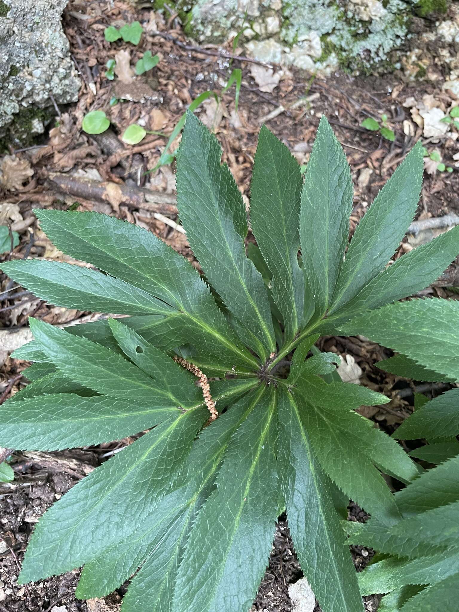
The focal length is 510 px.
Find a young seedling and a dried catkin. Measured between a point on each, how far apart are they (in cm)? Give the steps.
Young seedling: pixel (125, 33), depth ~ 46.7 cm
Dried catkin: pixel (202, 385), depth ~ 29.4 cm
Gap in the image plane ~ 30.8 cm
Depth gap = 46.7 - 29.4 = 17.3 cm
Straight-line distance = sqrt(gap in the image plane**2 + depth gap**2) = sqrt(30.8**2 + 17.3**2) = 35.3 cm
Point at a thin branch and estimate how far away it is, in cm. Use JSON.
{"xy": [209, 50], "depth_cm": 47.1}
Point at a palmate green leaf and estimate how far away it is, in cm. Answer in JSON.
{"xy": [221, 232], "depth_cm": 29.5}
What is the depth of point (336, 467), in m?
0.260
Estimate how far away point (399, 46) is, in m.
0.460
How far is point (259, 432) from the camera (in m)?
0.288
